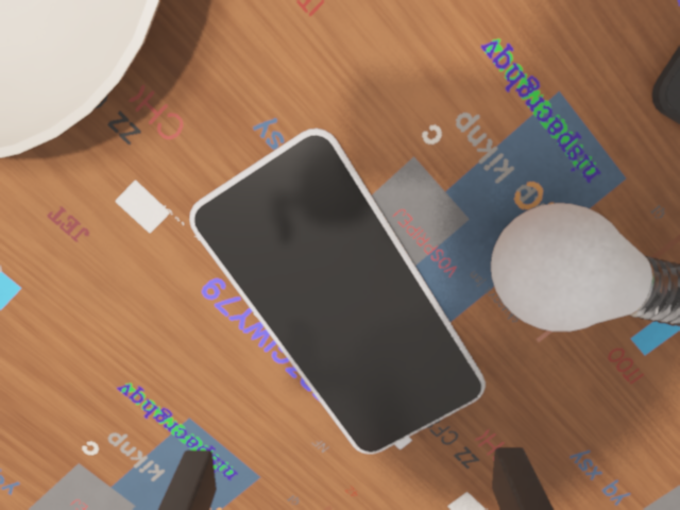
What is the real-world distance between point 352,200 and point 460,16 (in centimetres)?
8.4

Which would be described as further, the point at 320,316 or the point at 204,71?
the point at 320,316

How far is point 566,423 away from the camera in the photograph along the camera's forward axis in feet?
0.845

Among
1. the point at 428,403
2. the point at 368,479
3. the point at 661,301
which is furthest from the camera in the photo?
the point at 368,479

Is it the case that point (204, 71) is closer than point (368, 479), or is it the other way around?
point (204, 71)

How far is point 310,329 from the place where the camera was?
0.232m

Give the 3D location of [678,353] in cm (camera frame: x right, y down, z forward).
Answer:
(16.4, 4.8, 24.7)

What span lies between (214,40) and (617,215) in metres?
0.187

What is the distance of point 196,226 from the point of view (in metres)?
0.217

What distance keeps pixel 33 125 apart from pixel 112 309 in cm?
8.9

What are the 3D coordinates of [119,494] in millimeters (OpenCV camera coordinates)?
(-116, 126, 267)

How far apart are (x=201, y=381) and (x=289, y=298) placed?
0.066 meters

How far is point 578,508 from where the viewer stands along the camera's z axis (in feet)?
0.898

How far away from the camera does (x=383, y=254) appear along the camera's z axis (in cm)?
22.1

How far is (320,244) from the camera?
220 mm

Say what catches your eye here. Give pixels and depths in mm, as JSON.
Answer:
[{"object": "phone", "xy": [338, 292], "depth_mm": 226}, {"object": "bulb", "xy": [579, 272], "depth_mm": 180}]

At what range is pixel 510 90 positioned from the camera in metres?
0.210

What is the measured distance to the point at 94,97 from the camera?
168 mm
